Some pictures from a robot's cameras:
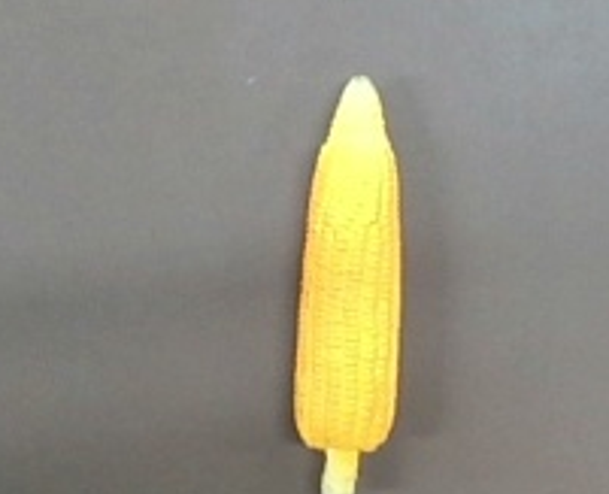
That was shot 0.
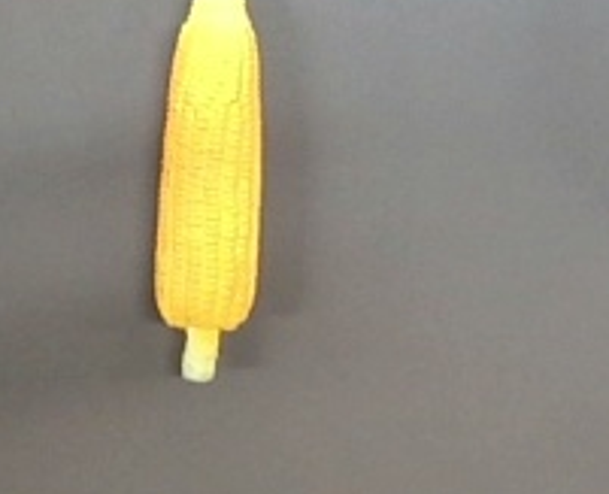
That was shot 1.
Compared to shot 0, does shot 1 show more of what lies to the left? no
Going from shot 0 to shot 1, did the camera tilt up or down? down
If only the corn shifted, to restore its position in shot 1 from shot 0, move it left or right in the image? left
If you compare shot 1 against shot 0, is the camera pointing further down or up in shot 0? up
